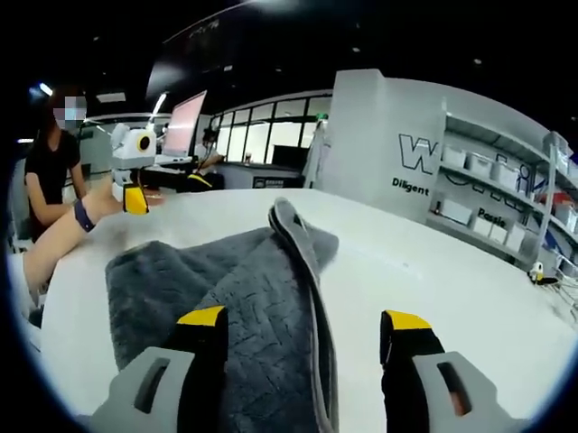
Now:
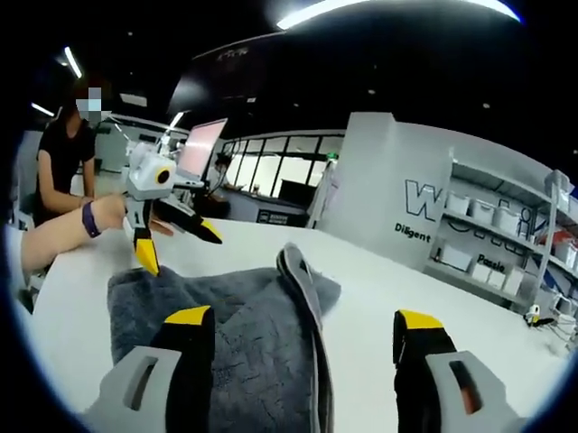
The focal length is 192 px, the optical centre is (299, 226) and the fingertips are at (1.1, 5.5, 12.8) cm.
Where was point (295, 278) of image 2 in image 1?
[288, 232]
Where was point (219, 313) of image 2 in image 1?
[214, 277]
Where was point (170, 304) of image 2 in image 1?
[166, 275]
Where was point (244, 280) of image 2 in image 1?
[239, 242]
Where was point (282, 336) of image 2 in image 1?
[278, 292]
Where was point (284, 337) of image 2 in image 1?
[280, 293]
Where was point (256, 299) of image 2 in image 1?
[250, 258]
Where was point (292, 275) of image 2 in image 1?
[284, 230]
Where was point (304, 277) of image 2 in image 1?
[298, 231]
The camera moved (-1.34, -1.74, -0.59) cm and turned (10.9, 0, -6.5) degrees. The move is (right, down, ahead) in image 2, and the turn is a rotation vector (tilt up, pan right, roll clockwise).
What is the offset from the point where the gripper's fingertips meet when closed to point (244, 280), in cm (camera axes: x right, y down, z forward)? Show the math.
Match in image 1: (239, 242)
Lens distortion: small
Without the rotation = (239, 242) rotated by (-10.9, 0, 6.5) degrees = (234, 272)
Shift in x = 234 - 244 = -10 px
Pixels from centre = 234 - 299 = -65 px
Depth = (focal length * move right - pixels from centre * move ahead) / shift = (192 * (-1.34) - (-65) * (-0.59)) / (-10) = (-257.28 - 38.35) / (-10) = -295.63 / (-10) = 29.6 cm
Right of the camera ≈ -9.0 cm
Down from the camera ≈ 8.8 cm
Offset = (right, down, depth) - fingertips = (-9.0, 8.8, 29.6) - (1.1, 5.5, 12.8) = (-10.1, 3.3, 16.8) cm
Would closing now pinch that exact spot? no
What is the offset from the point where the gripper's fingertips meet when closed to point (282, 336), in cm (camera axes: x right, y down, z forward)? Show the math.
Match in image 1: (278, 292)
Lens distortion: large, but it mostly cancels out here
Without the rotation = (278, 292) rotated by (-10.9, 0, 6.5) degrees = (266, 333)
Shift in x = 266 - 282 = -16 px
Pixels from centre = 266 - 299 = -33 px
Depth = (focal length * move right - pixels from centre * move ahead) / shift = (192 * (-1.34) - (-33) * (-0.59)) / (-16) = (-257.28 - 19.47) / (-16) = -276.75 / (-16) = 17.3 cm
Right of the camera ≈ -1.7 cm
Down from the camera ≈ 11.3 cm
Offset = (right, down, depth) - fingertips = (-1.7, 11.3, 17.3) - (1.1, 5.5, 12.8) = (-2.8, 5.8, 4.5) cm
Would closing now pinch that exact spot? no
